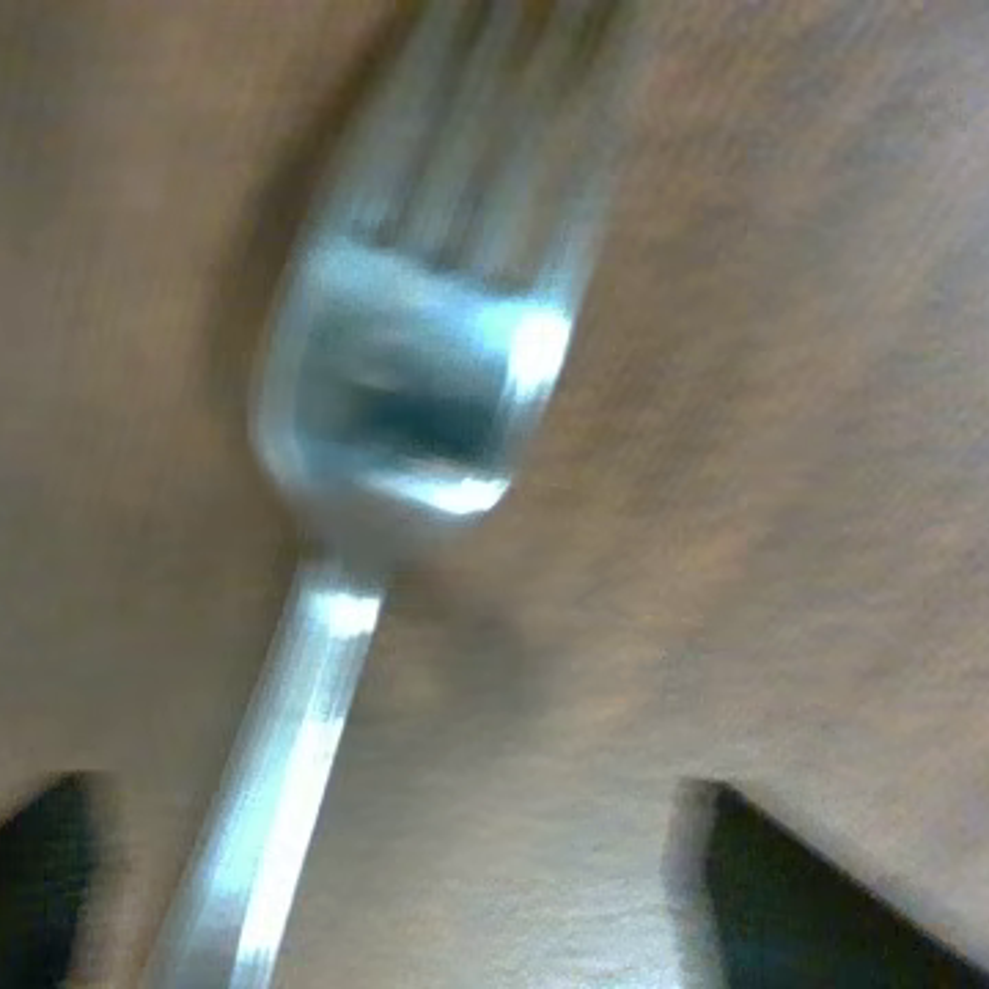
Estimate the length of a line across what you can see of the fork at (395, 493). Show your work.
Real size ≈ 2.9 cm
Edges: (257, 450), (477, 519)
Apparent size = √((477 - 257)² + (519 - 450)²) = 231 px
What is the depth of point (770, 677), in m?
0.11
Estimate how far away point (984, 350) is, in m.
0.09
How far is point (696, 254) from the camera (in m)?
0.09
